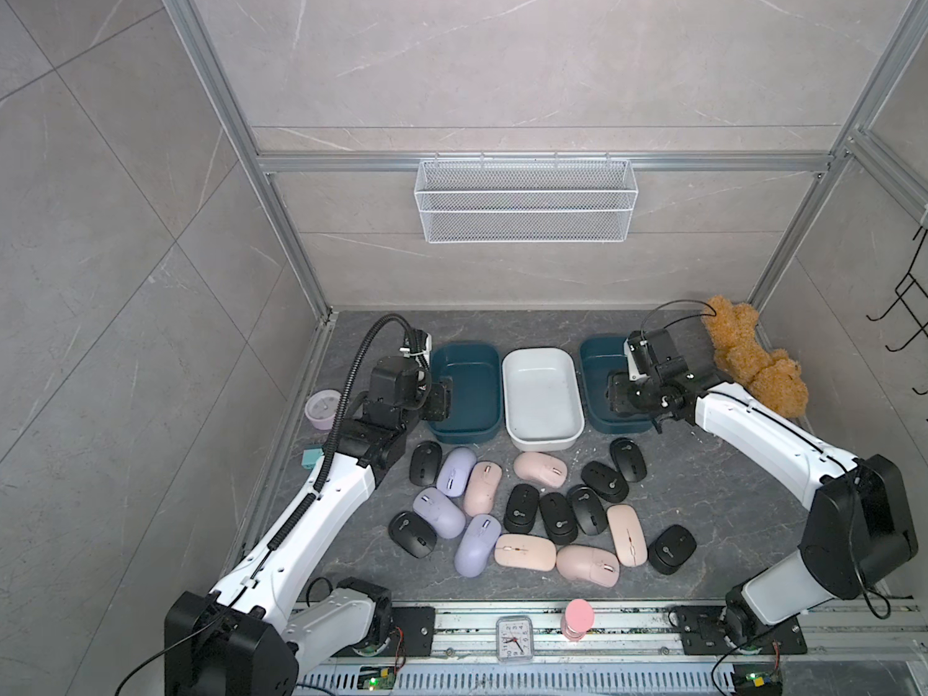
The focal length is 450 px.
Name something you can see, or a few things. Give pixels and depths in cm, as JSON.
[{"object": "black mouse", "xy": [425, 461], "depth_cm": 92.2}, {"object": "black mouse", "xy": [417, 538], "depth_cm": 82.7}, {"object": "black mouse", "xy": [603, 483], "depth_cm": 89.9}, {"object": "black mouse", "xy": [670, 546], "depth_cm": 81.7}, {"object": "black mouse", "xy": [522, 502], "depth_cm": 87.1}]
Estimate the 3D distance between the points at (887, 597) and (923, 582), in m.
0.109
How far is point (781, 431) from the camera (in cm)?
52.1
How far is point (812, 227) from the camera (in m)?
1.050
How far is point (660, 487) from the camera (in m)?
0.916
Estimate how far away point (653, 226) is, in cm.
107.3
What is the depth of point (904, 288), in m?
0.793
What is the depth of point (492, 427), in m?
0.925
